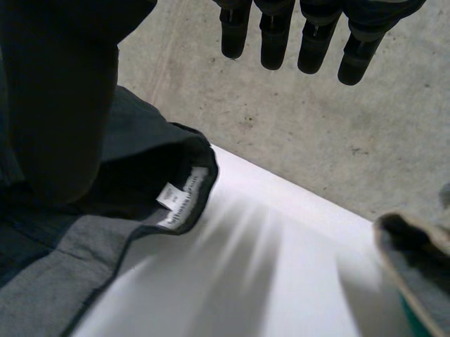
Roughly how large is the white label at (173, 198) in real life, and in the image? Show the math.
Actual size ≈ 2.1 cm
Edge pixels: (162, 190), (181, 203)
Size in the image = √((181 - 162)² + (203 - 190)²) = 23 px
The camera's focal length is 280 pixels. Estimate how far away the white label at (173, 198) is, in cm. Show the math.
Depth = focal length · actual size / size in the image = 280 · 2.1 / 23 = 25.6 cm
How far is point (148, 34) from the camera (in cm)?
56.0
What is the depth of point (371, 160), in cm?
49.3
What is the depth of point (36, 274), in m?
0.151
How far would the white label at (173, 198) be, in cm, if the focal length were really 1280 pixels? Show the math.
Depth = focal length · actual size / size in the image = 1280 · 2.1 / 23 = 116.9 cm
